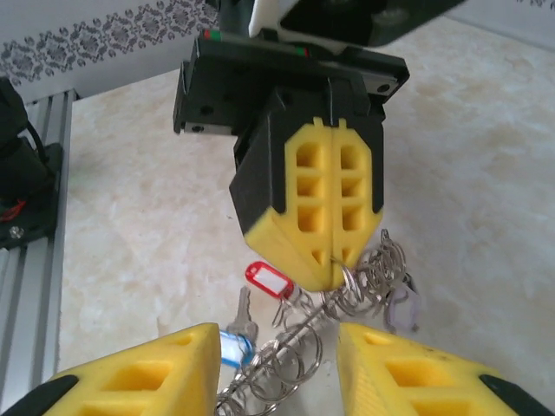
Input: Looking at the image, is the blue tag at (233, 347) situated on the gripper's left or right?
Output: left
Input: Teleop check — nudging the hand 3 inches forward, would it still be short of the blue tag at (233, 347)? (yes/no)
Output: yes
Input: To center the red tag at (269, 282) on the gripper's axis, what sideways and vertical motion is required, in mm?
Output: left 7 millimeters, down 110 millimeters
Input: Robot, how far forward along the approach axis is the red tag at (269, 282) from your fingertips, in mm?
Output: about 170 millimeters
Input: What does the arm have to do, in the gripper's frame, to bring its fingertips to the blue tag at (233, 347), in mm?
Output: left 33 millimeters, down 132 millimeters, forward 119 millimeters
